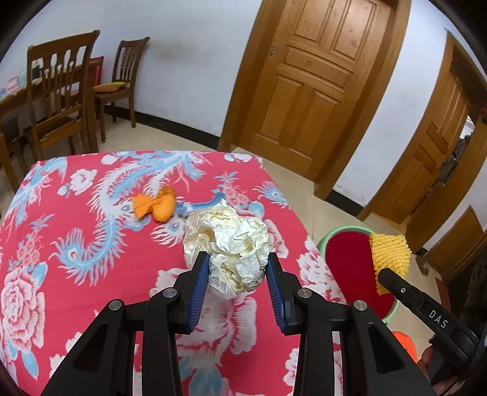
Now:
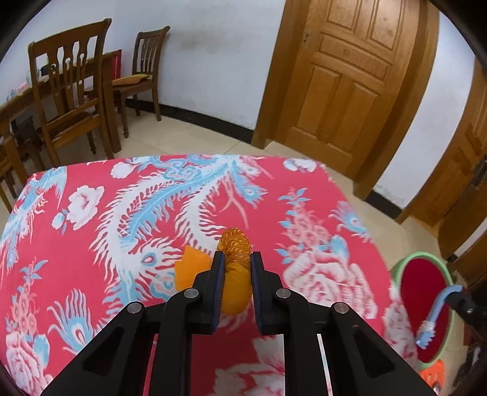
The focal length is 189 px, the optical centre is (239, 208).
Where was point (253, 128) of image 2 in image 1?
[219, 135]
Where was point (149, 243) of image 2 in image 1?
[127, 199]
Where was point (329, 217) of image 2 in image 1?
[252, 190]
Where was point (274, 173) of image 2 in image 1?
[214, 162]
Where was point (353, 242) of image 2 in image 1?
[271, 207]
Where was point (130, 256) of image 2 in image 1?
[114, 207]
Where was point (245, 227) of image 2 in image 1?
[187, 192]
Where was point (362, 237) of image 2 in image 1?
[281, 204]
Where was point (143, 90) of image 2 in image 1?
[121, 97]
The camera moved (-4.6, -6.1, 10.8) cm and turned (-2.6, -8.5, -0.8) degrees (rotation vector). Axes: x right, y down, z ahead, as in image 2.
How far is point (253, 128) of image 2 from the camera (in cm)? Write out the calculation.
In image 1: (219, 135)
Lens distortion: too large to triangulate
Estimated depth ≈ 133.4 cm
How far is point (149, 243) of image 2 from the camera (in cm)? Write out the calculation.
In image 1: (127, 199)
Lens distortion: too large to triangulate
Estimated depth ≈ 16.8 cm
